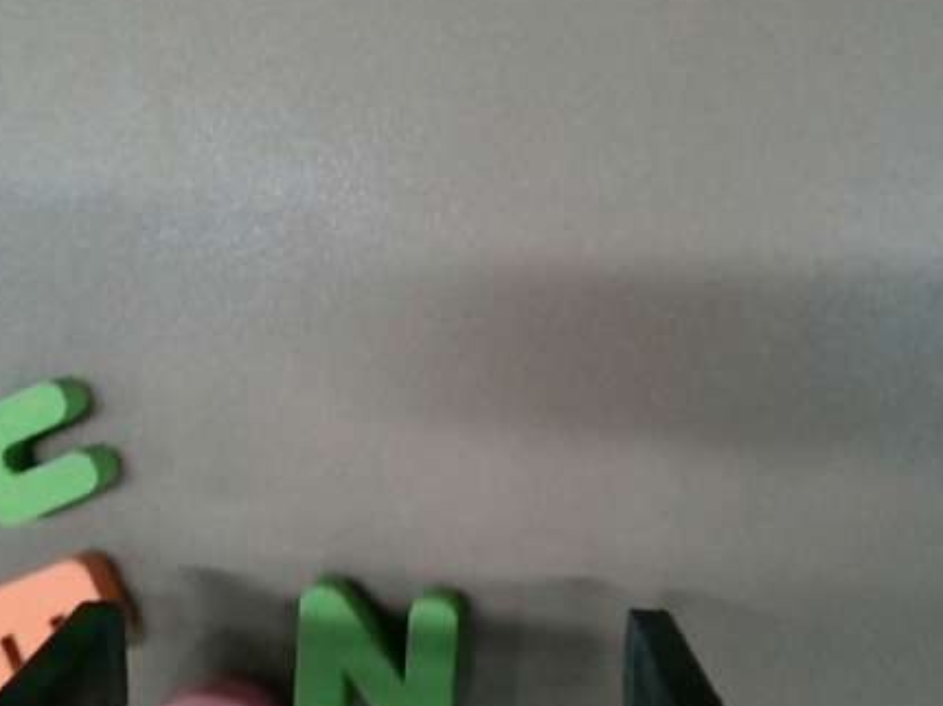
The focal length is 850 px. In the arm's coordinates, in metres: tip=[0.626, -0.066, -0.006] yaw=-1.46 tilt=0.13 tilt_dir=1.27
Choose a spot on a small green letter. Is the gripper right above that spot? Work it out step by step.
Small green letter: at (343, 647)
Spot straight below the gripper: (376, 648)
Offset right in the image ≈ -0.005 m
Offset up in the image ≈ 0.004 m
Image right, in the arm's axes = (cos(yaw), sin(yaw)) = (cos(-1.46), sin(-1.46)) = (0.111, -0.994)
Image up, in the arm's axes = (-sin(yaw), cos(yaw)) = (0.994, 0.111)
Move = offset right × image right + offset up × image up = -0.005 × (0.111, -0.994) + 0.004 × (0.994, 0.111) = (0.003, 0.005) m
Goal = tip + move = (0.626, -0.066) + (0.003, 0.005) = (0.629, -0.061) m
Length of the move = √(0.003² + 0.005²) = 0.006 m
Lined up (within 0.02 m)? 0.006 < 0.02, so yes
